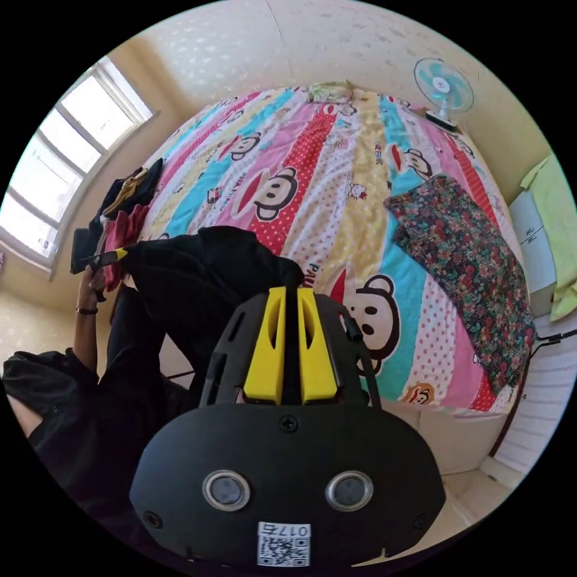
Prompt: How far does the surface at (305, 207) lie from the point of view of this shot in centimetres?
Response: Around 39.3 centimeters.

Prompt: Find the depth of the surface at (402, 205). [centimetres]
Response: 33.2 centimeters.

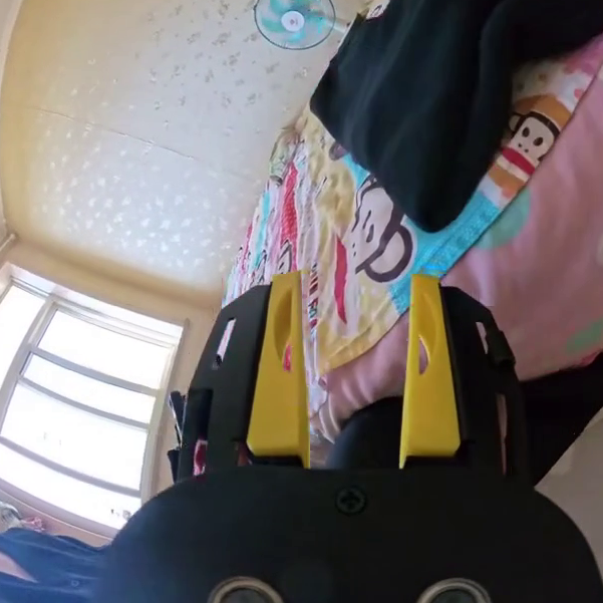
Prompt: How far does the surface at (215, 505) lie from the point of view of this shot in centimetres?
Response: Around 4.8 centimeters.

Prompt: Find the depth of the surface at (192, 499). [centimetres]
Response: 4.9 centimeters.

